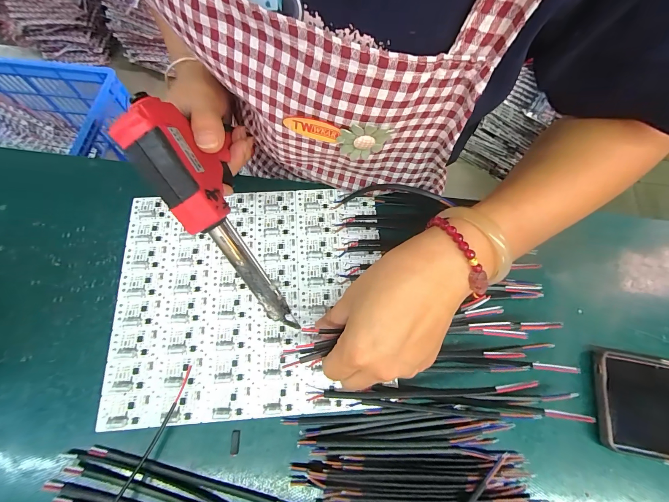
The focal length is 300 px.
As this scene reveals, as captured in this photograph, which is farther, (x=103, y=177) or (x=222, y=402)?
(x=103, y=177)

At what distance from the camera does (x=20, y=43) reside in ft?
3.964

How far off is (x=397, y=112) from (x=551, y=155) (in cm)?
12.5

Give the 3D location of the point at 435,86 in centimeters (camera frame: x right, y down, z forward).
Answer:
(5.9, -9.6, 17.4)

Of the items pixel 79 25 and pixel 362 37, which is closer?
pixel 362 37

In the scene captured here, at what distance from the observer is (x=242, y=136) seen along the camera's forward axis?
277 millimetres

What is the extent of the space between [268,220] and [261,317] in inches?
3.70

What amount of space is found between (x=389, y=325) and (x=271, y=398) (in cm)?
12.8

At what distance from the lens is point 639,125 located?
0.205 meters

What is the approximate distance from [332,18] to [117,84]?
2.835 feet

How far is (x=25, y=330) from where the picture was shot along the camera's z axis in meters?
0.255

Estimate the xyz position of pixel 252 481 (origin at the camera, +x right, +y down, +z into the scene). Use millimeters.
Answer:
(-62, 174, 225)

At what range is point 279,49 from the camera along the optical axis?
17.1 centimetres

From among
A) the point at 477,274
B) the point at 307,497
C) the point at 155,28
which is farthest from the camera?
the point at 155,28

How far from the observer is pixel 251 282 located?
0.220 m

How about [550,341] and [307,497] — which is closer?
[307,497]

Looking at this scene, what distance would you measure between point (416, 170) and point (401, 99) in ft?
0.300

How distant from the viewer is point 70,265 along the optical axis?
10.75 inches

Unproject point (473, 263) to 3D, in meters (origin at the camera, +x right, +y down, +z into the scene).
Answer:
(0.086, 0.008, 0.184)

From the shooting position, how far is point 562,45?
0.565 ft

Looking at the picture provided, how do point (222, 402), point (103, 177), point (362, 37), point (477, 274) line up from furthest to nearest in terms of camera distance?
point (103, 177) → point (222, 402) → point (477, 274) → point (362, 37)

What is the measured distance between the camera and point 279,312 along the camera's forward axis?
9.08 inches

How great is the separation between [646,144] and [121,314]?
0.432 meters
